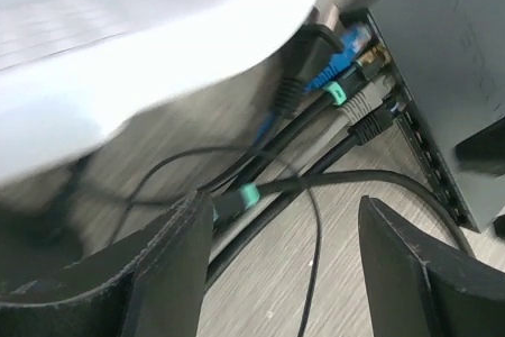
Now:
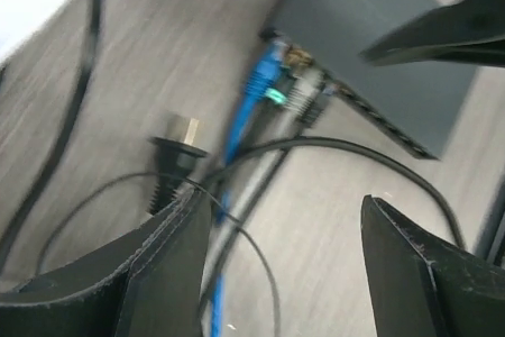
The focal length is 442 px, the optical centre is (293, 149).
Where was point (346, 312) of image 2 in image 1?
hidden
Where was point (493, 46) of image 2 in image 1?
moved
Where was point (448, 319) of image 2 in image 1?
on the gripper
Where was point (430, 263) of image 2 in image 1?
on the gripper
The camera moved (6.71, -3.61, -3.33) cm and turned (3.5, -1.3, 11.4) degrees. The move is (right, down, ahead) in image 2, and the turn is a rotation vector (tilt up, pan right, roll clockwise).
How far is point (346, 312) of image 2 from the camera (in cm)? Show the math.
Match in image 1: hidden, so can't triangulate
Estimated depth ≈ 31.2 cm
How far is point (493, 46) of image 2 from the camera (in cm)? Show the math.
Match in image 1: it moved, so can't triangulate
Estimated depth ≈ 18.8 cm
